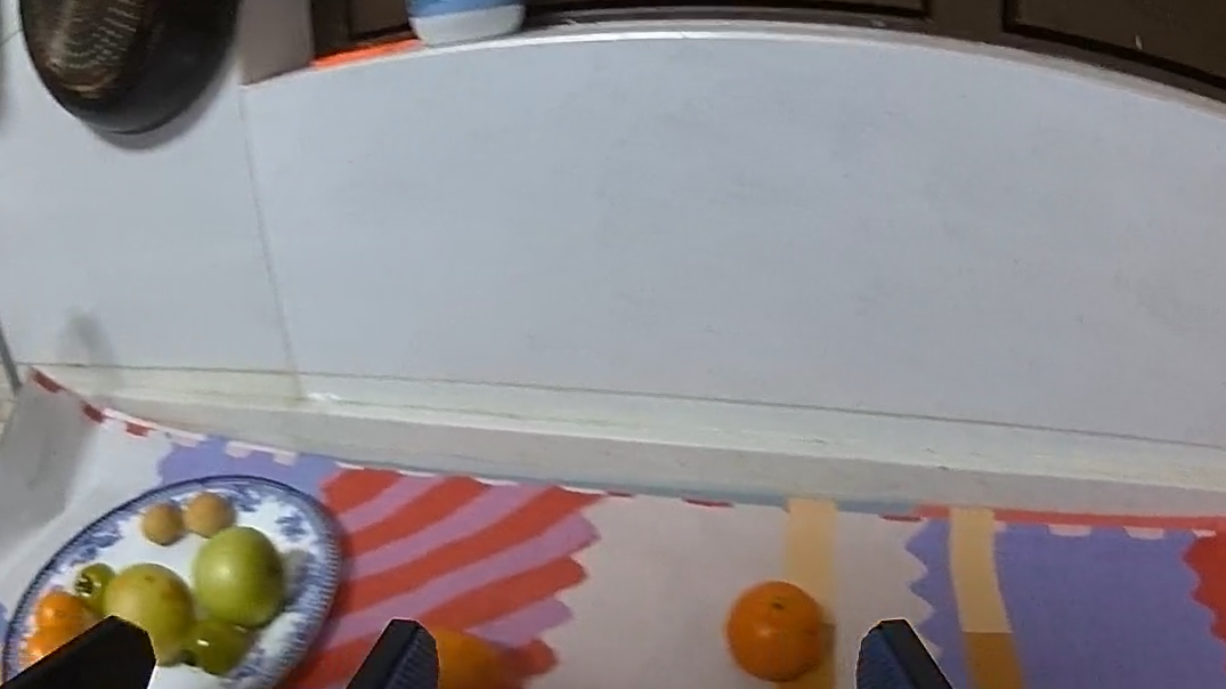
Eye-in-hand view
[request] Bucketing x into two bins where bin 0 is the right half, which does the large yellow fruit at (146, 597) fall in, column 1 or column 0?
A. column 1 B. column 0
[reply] A
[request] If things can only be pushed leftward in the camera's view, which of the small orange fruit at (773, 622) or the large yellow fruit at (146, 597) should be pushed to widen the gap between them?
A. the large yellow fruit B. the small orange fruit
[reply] A
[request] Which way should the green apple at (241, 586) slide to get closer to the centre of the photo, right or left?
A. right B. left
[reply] A
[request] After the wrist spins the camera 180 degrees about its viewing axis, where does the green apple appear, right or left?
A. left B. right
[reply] B
